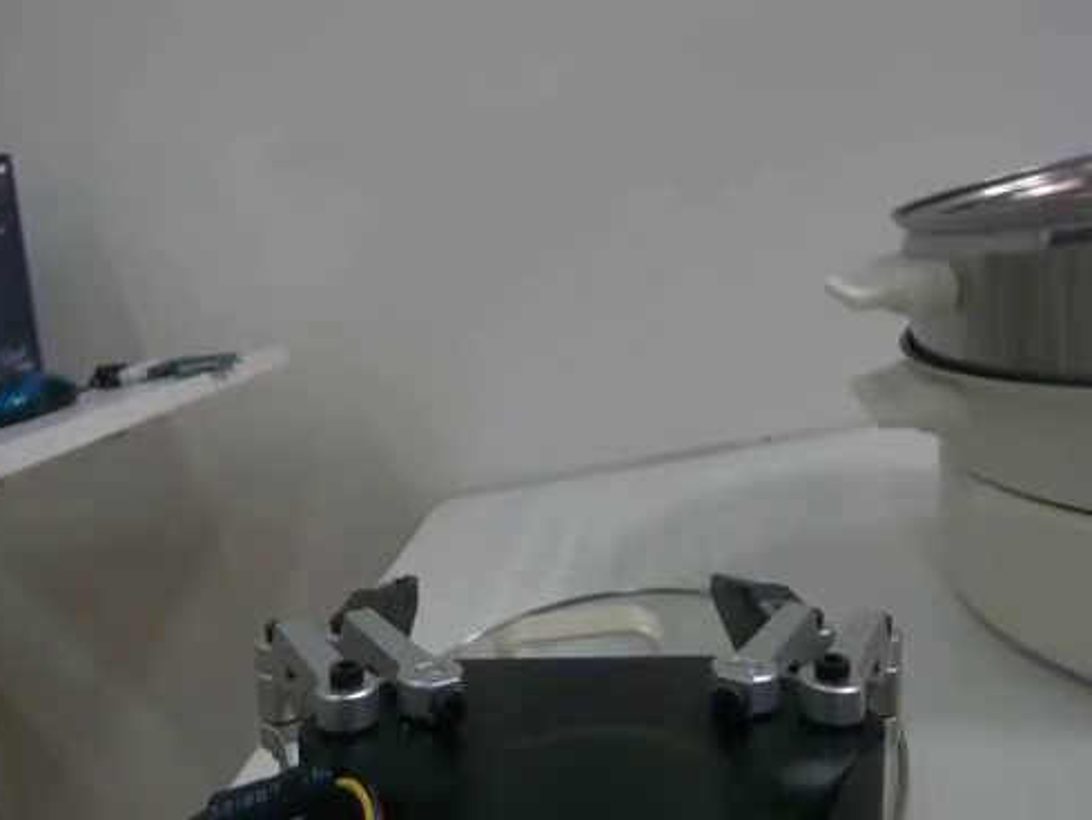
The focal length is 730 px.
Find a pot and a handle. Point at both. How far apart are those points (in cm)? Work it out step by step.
Pot: at (1059, 279), depth: about 28.0 cm
Handle: at (905, 286), depth: about 34.2 cm
Offset across the image: about 2.9 cm
Depth offset = 34.2 - 28.0 = 6.2 cm
Total distance = sqrt(offset across the image^2 + depth offset^2) = sqrt(2.9^2 + 6.2^2) = 6.8 cm
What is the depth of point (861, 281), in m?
0.363
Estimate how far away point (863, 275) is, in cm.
36.7
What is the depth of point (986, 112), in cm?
64.4
